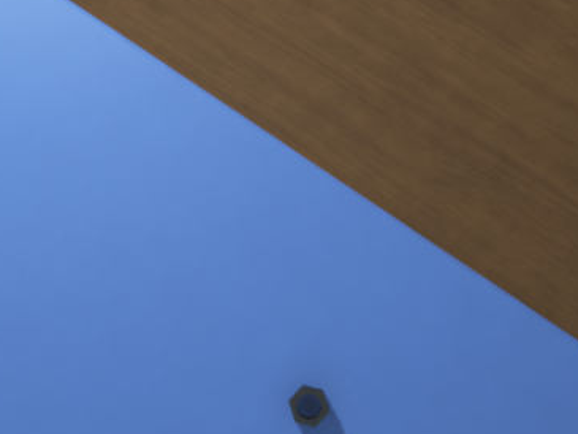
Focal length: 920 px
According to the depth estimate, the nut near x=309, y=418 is 410 mm from the camera.
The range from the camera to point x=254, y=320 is 421 mm.
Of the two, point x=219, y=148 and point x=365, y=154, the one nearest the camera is point x=219, y=148.
